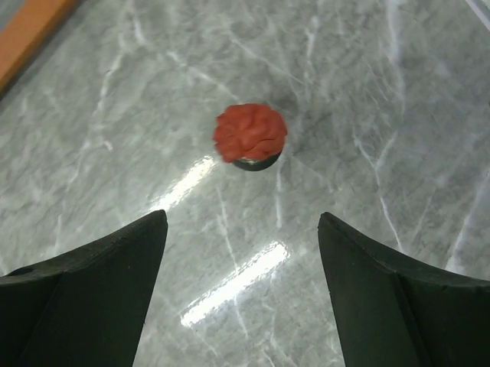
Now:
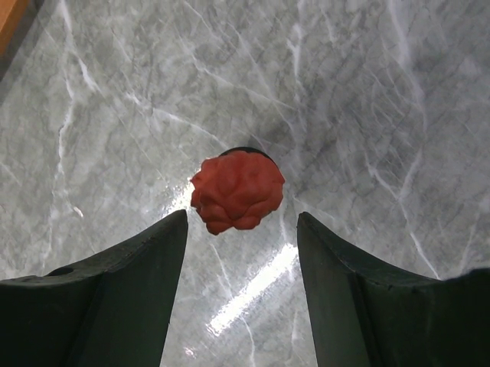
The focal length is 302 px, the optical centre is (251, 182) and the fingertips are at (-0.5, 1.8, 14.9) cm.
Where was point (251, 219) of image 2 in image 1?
[258, 153]
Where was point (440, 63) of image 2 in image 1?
[420, 63]
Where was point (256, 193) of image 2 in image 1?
[265, 132]
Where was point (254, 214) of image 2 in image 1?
[261, 149]
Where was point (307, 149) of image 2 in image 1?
[308, 117]
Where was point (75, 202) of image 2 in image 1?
[107, 136]
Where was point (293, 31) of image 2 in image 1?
[311, 22]
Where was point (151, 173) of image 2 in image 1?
[177, 121]
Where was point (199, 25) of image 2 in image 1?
[238, 5]
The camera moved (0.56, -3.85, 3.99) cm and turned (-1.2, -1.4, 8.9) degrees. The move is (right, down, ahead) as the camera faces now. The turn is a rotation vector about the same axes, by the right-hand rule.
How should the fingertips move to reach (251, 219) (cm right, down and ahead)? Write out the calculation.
Same point in image 1: (258, 153)
Lens distortion: small
Corrected for the turn = (258, 153) rotated by (1.2, 1.4, -8.9) degrees = (260, 145)
Parallax in y = 145 − 219 = -74 px
Pixels from centre = 145 − 182 = -37 px
Depth = (focal length × move down − pixels from centre × move ahead) ÷ parallax = (302 × (-3.85) − (-37) × 3.99) ÷ (-74) = (-1162.7 − (-147.63)) ÷ (-74) = -1015.07 ÷ (-74) = 13.7 cm
Right of the camera = (x − centre x) × depth ÷ focal length = (251 − 251) × 13.7 ÷ 302 = 0.0 cm
Down from the camera = (y − centre y) × depth ÷ focal length = (219 − 182) × 13.7 ÷ 302 = 1.7 cm
Offset = (right, down, depth) − fingertips = (0.0, 1.7, 13.7) − (-0.5, 1.8, 14.9) = (0.5, -0.1, -1.2) cm
Is that point where the fingertips would close? maybe
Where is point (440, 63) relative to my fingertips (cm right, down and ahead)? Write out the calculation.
Same point in image 1: (420, 63)
Lens distortion: small
Corrected for the turn = (420, 63) rotated by (1.2, 1.4, -8.9) degrees = (410, 28)
Parallax in y = 28 − 63 = -35 px
Pixels from centre = 28 − 182 = -154 px
Depth = (focal length × move down − pixels from centre × move ahead) ÷ parallax = (302 × (-3.85) − (-154) × 3.99) ÷ (-35) = (-1162.7 − (-614.46)) ÷ (-35) = -548.24 ÷ (-35) = 15.7 cm
Right of the camera ≈ 10.0 cm
Down from the camera ≈ -6.3 cm
Offset = (right, down, depth) − fingertips = (10.0, -6.3, 15.7) − (-0.5, 1.8, 14.9) = (10.5, -8.1, 0.8) cm
Is that point where the fingertips would close? no
